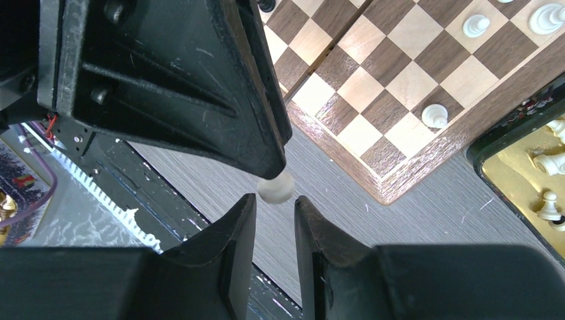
larger camera distance point x=23, y=230 or point x=410, y=173: Point x=23, y=230
point x=111, y=254 z-depth: 0.033 m
distance between point x=476, y=196 and point x=371, y=62: 0.170 m
lens-to-point x=476, y=196 distance: 0.283 m
